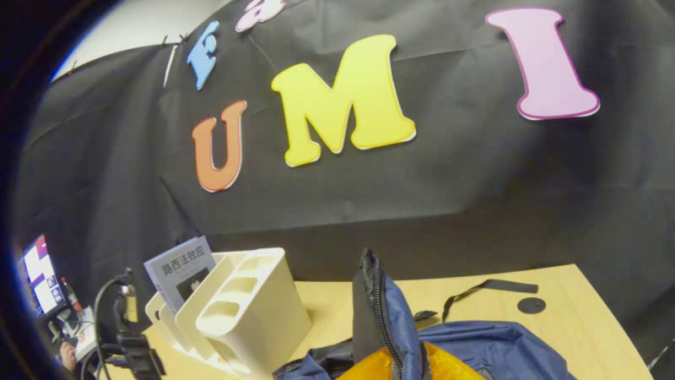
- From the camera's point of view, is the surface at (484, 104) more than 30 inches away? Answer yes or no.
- no
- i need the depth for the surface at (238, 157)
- About 0.860 metres.
